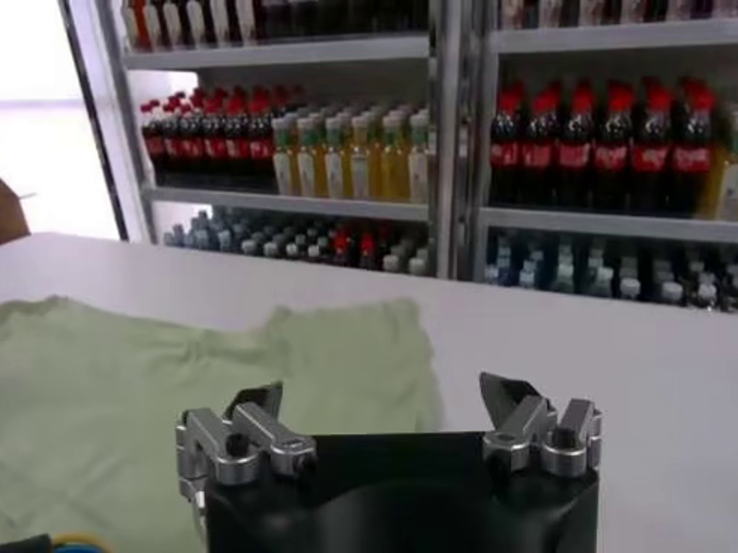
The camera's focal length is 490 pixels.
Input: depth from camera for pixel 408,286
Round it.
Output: Looks like 63 cm.
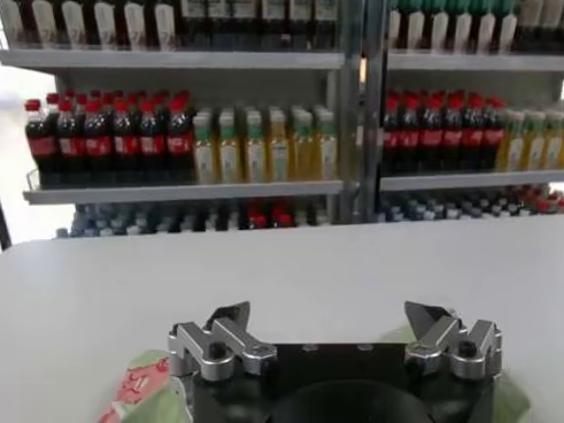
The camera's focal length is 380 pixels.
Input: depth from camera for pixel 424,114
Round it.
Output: Looks like 114 cm.
